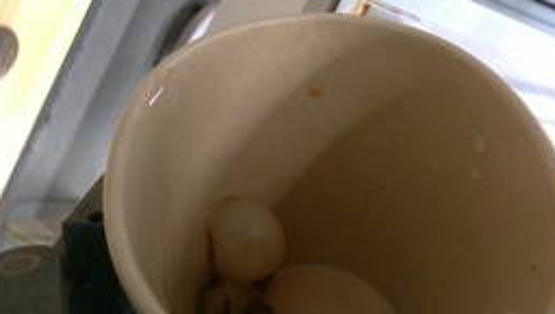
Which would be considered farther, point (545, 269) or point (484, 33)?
point (484, 33)

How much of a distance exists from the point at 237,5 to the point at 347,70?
1474 mm

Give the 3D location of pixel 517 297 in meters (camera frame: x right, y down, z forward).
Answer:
(0.038, 0.022, 0.075)

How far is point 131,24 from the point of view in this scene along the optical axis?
5.483ft

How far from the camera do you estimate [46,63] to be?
42.3cm

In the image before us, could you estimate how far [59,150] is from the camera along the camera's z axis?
64.45 inches

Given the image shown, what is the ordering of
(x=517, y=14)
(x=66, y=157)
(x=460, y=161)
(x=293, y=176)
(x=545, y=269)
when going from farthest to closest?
(x=66, y=157) > (x=517, y=14) > (x=293, y=176) > (x=460, y=161) > (x=545, y=269)

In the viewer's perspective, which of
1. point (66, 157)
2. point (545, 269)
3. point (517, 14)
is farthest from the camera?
point (66, 157)

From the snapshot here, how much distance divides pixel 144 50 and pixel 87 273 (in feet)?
6.232

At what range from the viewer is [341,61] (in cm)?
10.1

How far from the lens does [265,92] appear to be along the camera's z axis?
0.104 metres

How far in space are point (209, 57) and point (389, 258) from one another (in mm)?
76

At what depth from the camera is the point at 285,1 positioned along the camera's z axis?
4.827 feet

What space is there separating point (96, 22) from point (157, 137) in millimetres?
1561

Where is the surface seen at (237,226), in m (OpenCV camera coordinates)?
(-0.010, 0.017, 0.117)

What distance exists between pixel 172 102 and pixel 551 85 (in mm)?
1615

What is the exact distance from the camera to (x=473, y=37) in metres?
1.390

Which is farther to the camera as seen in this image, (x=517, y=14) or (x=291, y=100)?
(x=517, y=14)

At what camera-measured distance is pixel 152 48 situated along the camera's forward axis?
1.909m

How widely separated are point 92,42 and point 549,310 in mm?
1625

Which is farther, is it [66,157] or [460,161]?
[66,157]

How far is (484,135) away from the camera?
0.289 feet

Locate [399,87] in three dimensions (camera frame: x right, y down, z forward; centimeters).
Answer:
(2.6, -1.5, 10.0)
